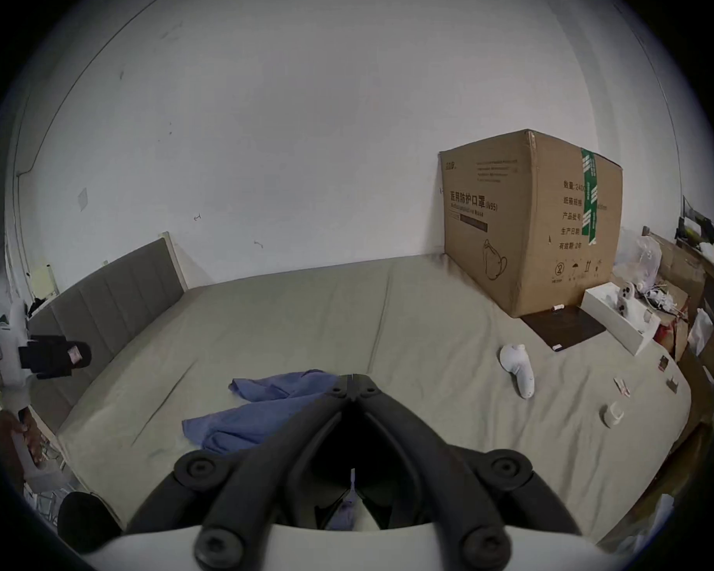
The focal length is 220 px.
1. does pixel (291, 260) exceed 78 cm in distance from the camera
yep
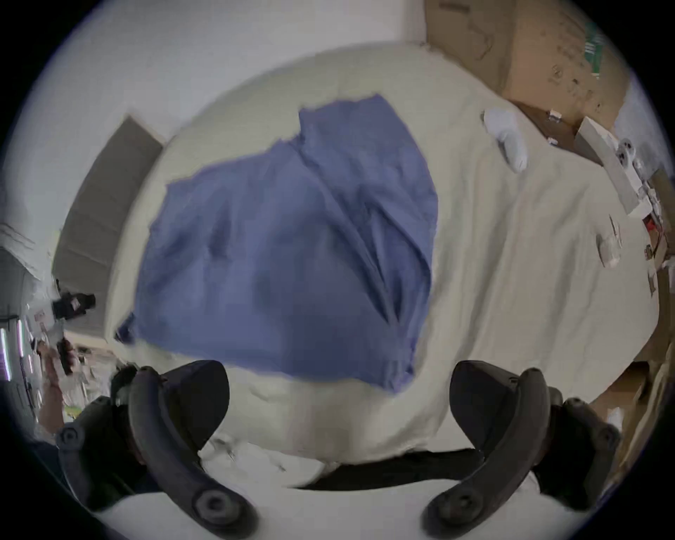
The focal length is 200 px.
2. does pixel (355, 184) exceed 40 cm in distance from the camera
nope
